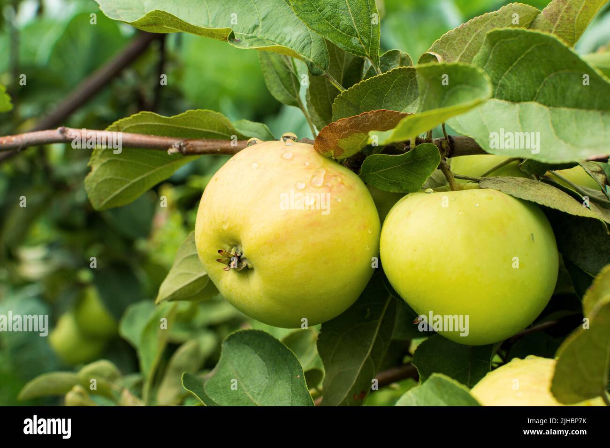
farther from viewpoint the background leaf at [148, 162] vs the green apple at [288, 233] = background leaf
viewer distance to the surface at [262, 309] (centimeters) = 32.5
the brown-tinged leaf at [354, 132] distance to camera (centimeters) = 31.3
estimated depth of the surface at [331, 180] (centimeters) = 31.8
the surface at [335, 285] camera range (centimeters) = 31.2
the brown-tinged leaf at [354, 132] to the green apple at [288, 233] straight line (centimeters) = 4.6
